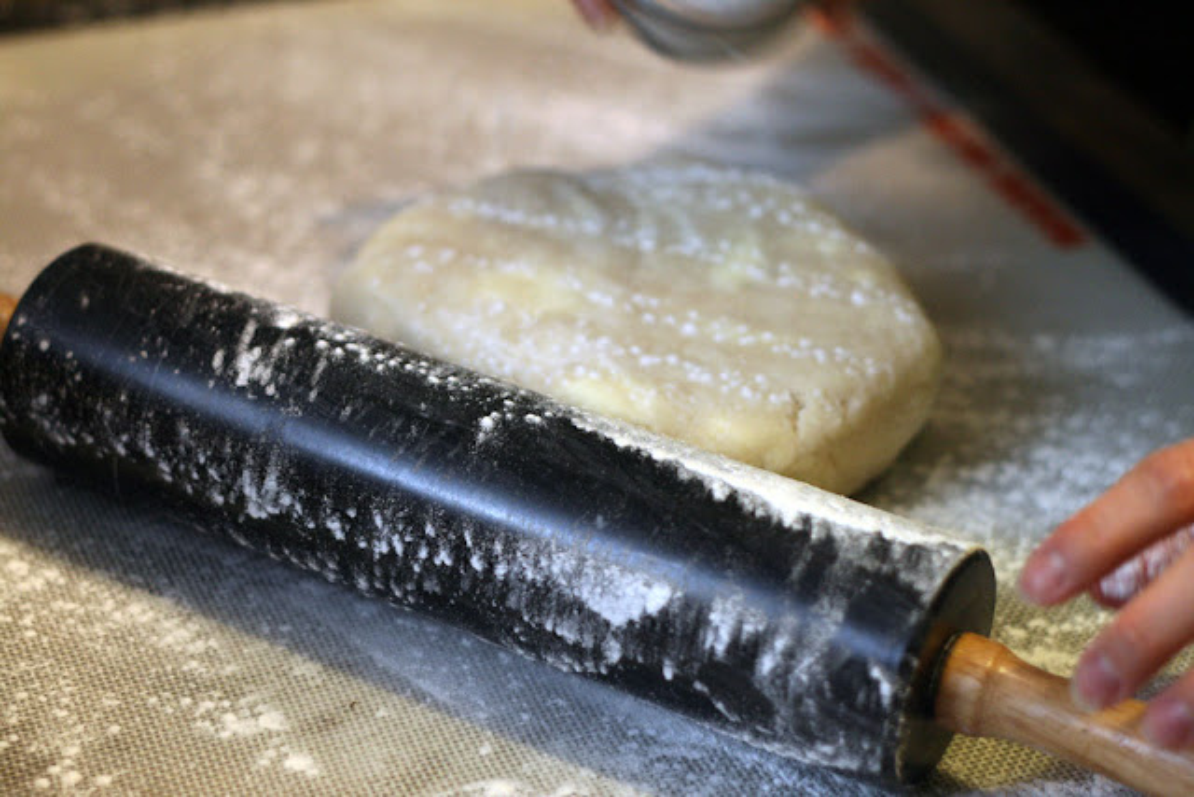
Of the spot at column 1148, row 359 and the spot at column 81, row 626, the one in front from the camera's view is the spot at column 81, row 626.
The dough ball has a depth from the camera of forty-eight centimetres.
The estimated depth of the spot at column 1002, row 310 from the camera is fifty-six centimetres.
